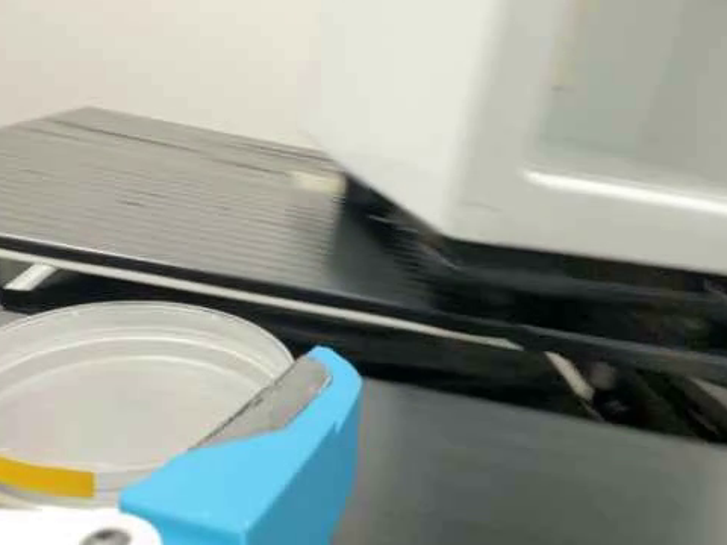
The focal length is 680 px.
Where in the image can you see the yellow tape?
(20, 468)

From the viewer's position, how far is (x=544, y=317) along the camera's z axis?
1.196 feet

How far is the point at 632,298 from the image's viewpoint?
0.364 m

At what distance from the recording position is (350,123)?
0.456 m

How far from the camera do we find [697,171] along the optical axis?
567mm

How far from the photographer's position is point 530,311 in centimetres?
36.4

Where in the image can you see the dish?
[115,395]

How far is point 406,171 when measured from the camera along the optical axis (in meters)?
0.365

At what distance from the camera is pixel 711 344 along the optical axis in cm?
38.1

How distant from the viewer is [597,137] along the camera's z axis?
2.081ft
